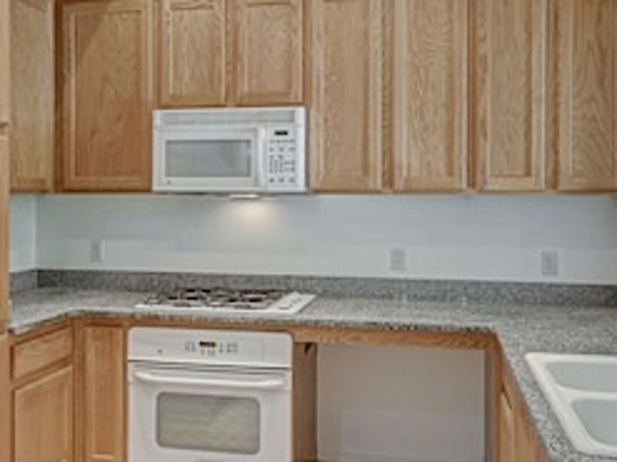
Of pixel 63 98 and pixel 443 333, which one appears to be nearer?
pixel 443 333

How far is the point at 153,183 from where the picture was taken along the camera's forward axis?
3.21m

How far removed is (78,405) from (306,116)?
1.71m

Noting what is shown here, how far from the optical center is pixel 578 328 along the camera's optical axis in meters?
2.62

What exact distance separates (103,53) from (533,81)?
2.10 m

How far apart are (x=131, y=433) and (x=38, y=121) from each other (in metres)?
1.58

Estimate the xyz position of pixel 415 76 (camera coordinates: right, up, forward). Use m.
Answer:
(0.50, 0.73, 3.00)

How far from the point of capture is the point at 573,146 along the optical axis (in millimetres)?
2897

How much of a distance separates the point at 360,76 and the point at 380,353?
1412 millimetres

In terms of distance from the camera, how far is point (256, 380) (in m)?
2.86

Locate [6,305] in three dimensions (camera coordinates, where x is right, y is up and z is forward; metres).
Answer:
(-1.16, -0.28, 2.52)

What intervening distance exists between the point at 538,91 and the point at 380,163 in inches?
30.4

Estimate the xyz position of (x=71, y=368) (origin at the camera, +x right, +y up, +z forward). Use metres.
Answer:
(-1.09, -0.62, 3.02)

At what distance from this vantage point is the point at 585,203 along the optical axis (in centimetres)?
320

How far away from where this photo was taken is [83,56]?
130 inches

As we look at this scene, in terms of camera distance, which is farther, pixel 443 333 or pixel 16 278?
pixel 16 278

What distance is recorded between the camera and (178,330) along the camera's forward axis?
2.93 metres

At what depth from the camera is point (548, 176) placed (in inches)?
115

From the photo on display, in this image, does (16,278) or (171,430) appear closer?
(171,430)

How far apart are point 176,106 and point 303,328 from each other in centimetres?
127

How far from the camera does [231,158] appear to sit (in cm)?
309
